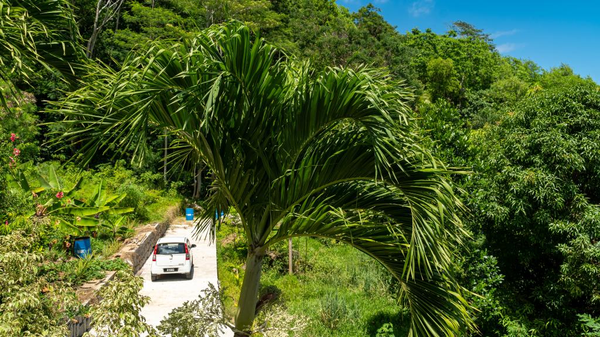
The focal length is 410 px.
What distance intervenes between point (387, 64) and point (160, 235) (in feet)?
68.0

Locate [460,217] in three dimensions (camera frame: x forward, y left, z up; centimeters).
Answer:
(740, -291, -89)

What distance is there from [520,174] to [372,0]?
32091mm

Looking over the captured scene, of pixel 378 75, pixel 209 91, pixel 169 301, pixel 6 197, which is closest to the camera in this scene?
pixel 209 91

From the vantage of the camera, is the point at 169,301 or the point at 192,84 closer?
the point at 192,84

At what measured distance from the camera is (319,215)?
390 cm

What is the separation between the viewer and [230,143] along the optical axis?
4.03 metres

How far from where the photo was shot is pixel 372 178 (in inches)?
147

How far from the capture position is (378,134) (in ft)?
10.8

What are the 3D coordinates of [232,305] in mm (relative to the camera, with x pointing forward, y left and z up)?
(9109, 1506, -3057)

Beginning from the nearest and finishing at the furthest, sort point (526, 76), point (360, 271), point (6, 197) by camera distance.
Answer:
1. point (6, 197)
2. point (360, 271)
3. point (526, 76)

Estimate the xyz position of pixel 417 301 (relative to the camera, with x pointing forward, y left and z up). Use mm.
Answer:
(3887, -1115, -1265)

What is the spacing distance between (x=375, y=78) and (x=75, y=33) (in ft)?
9.62

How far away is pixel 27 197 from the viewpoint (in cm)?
925

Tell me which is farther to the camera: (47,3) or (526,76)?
(526,76)

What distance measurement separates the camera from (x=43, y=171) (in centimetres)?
1373

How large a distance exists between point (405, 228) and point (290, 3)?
3289cm

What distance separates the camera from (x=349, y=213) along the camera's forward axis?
13.3 feet

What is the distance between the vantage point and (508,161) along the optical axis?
24.1ft

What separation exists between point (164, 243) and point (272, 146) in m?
8.13

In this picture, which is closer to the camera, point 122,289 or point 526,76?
point 122,289

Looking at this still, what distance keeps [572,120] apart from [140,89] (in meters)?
7.20

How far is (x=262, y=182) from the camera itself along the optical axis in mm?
4340
